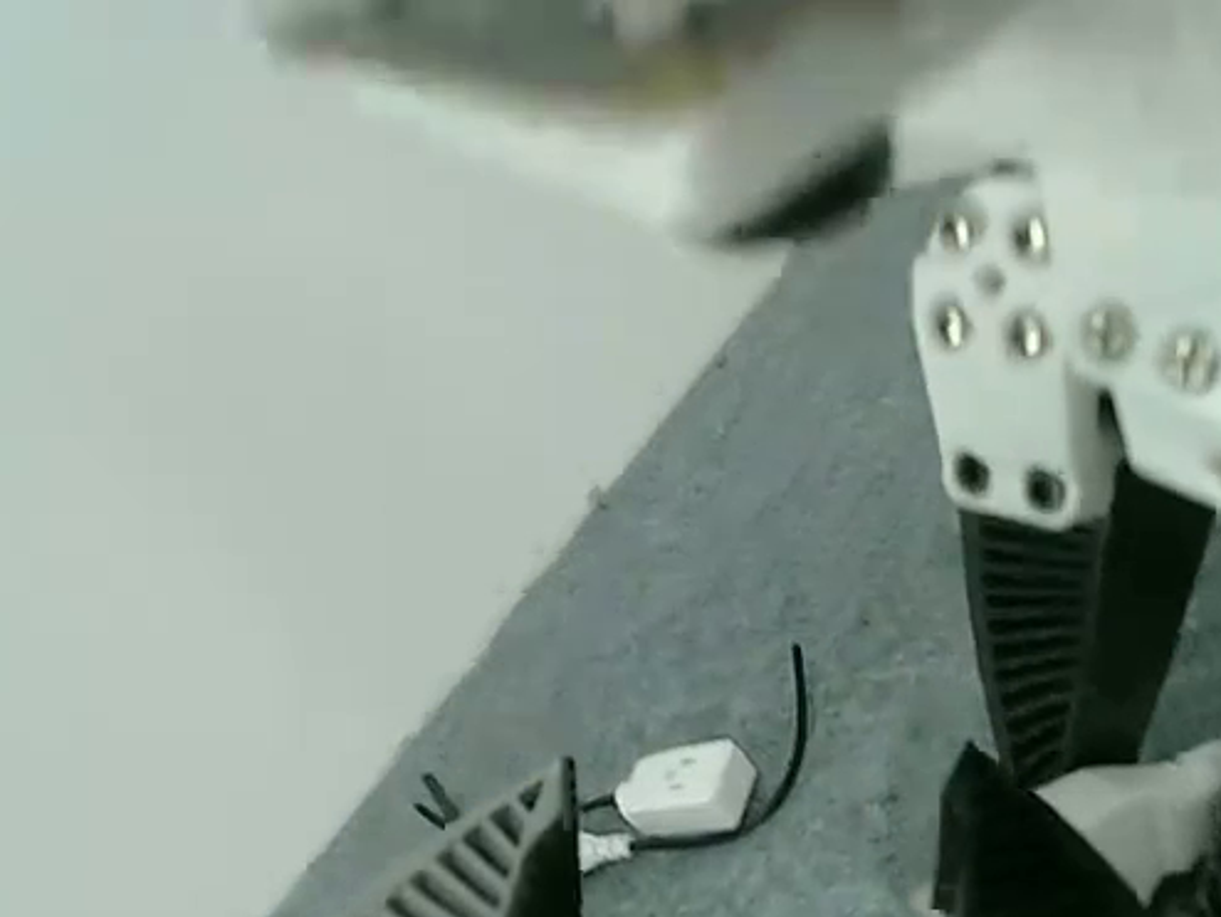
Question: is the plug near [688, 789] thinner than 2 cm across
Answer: nope

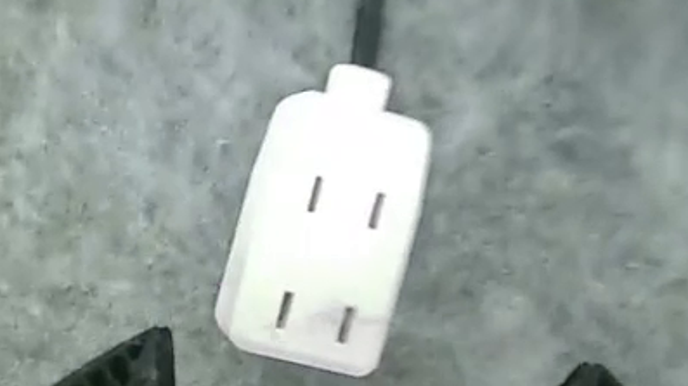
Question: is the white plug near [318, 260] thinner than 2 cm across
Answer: nope

